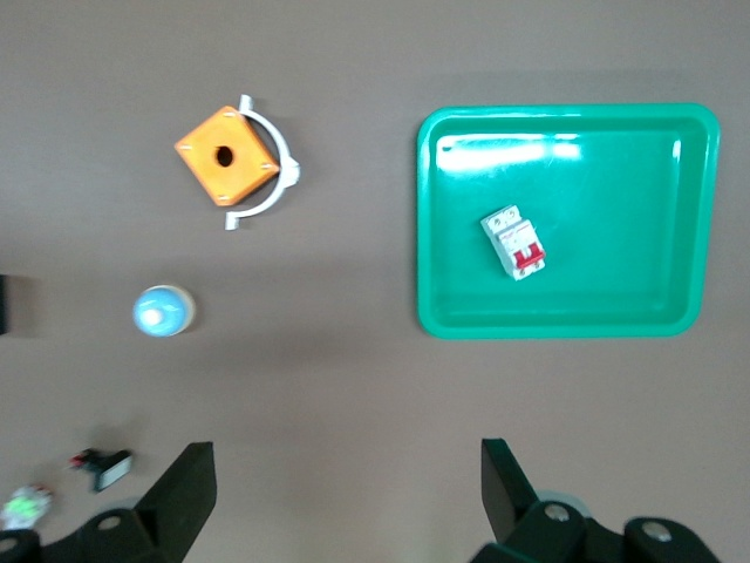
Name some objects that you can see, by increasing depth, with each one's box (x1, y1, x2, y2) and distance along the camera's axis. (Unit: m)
1. white circuit breaker: [480, 205, 546, 280]; 0.479 m
2. blue round button: [134, 285, 195, 338]; 0.529 m
3. green plastic tray: [417, 103, 720, 339]; 0.530 m

